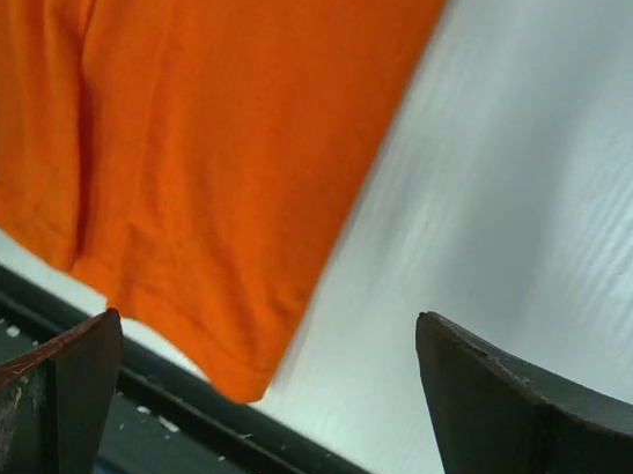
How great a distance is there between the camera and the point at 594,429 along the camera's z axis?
6.9cm

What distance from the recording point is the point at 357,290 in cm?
21.1

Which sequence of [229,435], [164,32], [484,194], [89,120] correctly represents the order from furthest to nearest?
1. [229,435]
2. [89,120]
3. [164,32]
4. [484,194]

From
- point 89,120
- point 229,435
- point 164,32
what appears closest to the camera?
point 164,32

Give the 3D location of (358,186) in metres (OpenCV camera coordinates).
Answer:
(0.016, -0.020, 0.199)

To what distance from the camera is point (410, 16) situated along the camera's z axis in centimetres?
17.6

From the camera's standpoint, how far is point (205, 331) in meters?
0.237

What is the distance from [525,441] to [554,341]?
0.113 meters

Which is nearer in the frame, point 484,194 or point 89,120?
point 484,194

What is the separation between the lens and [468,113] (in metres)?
0.178

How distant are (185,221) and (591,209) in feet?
0.537

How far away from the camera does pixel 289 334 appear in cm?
22.4

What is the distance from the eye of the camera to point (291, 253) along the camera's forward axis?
0.707 ft

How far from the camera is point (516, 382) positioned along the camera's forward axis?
0.307ft

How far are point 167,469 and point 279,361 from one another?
12.0 cm

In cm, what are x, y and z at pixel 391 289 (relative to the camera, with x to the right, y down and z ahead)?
(3.0, 2.2, 20.6)

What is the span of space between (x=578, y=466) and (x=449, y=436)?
0.053m

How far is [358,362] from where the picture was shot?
0.723ft

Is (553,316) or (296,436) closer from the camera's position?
(553,316)

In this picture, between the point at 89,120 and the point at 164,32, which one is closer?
the point at 164,32

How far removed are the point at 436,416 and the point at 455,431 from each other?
0.047ft

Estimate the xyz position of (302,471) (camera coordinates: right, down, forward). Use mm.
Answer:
(-8, 122, 257)

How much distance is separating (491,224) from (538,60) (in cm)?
5.6
